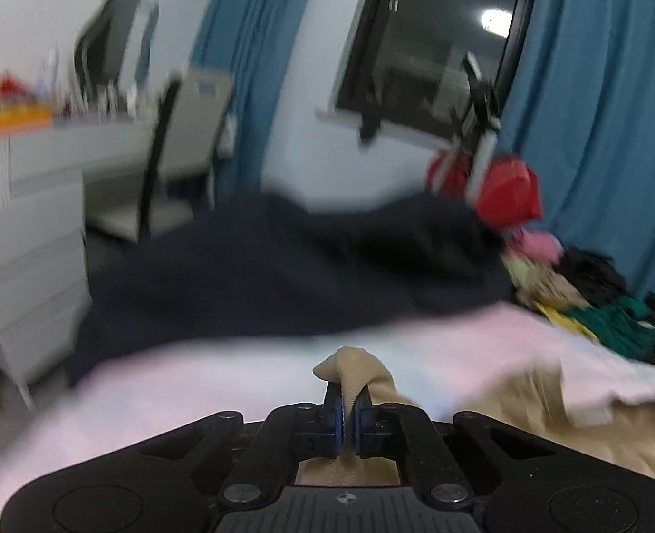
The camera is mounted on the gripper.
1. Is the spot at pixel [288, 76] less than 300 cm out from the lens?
Yes.
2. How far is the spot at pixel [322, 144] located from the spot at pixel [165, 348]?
Around 142.7 cm, point to point.
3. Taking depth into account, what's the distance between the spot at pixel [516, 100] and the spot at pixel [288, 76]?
About 98.7 cm apart.
